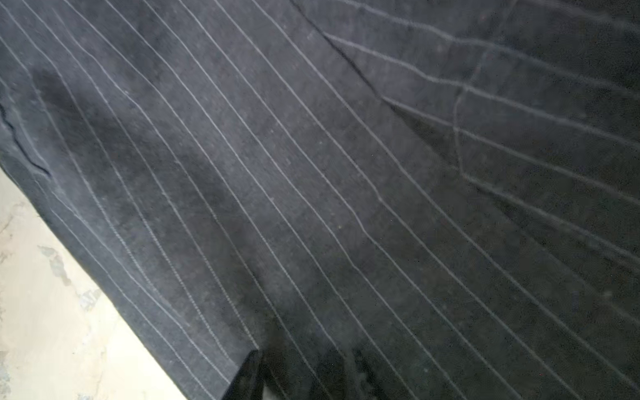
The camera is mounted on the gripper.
Can you tell me whether the grey pinstriped shirt @ 341,182 or pixel 33,393 is closer to the camera? The grey pinstriped shirt @ 341,182.
Does the camera see pixel 75,89 at a greater distance than pixel 80,398? No.
I want the one farther from the camera, pixel 77,176 or pixel 7,324. Pixel 7,324.
Pixel 370,77 — depth, in cm? 10.4 cm.
Pixel 107,321: less than 30 cm from camera? Yes.
Could you tell me how far apart pixel 107,321 and the grey pinstriped shirt @ 341,182 really are, in cm? 17.9 cm.
Compute the norm of the vector from pixel 77,176 to pixel 33,393. Give it in cm. 21.4 cm.
